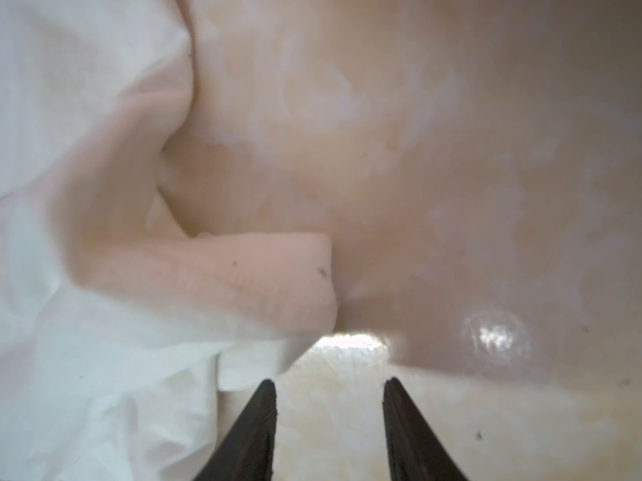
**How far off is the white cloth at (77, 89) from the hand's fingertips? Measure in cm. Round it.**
15 cm.

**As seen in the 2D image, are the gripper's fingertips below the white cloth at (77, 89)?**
Yes.

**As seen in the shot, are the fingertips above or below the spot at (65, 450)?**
Above.

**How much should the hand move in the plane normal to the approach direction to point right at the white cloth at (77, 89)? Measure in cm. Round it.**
Left 10 cm and up 9 cm.

